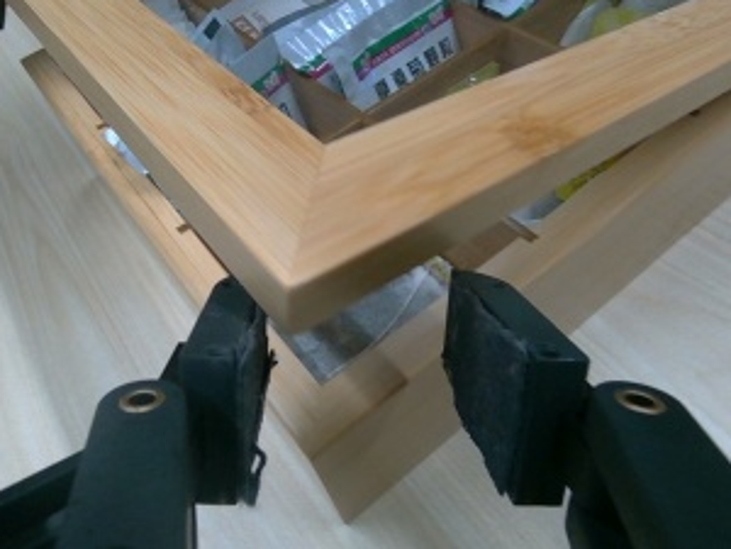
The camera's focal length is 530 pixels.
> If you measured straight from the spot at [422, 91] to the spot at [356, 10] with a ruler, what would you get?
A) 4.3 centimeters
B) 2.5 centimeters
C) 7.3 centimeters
A
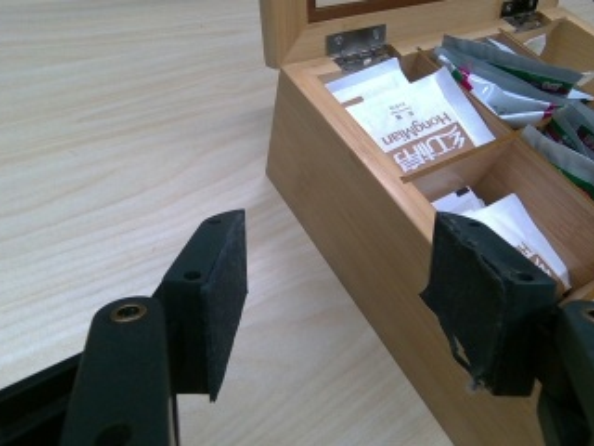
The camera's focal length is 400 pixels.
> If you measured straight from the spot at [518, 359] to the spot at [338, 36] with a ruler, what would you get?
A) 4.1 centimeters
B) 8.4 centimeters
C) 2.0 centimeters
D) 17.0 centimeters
D
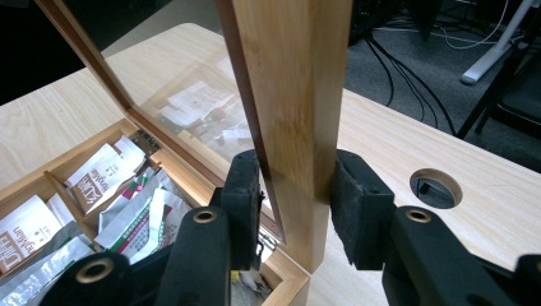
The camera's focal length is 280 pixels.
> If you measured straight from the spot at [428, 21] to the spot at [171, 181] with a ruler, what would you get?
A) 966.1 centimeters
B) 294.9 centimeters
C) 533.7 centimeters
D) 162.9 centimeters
D
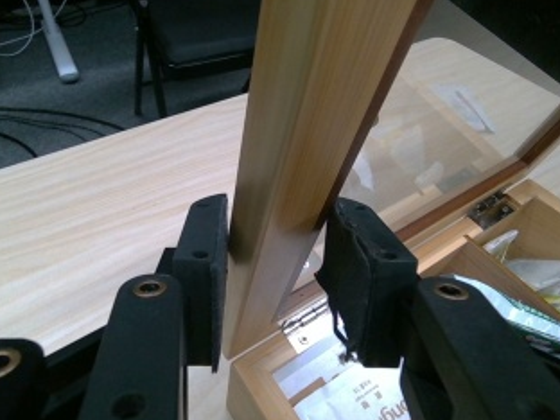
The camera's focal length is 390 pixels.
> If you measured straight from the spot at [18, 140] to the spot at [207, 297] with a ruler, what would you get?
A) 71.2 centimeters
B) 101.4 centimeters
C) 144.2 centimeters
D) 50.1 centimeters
C
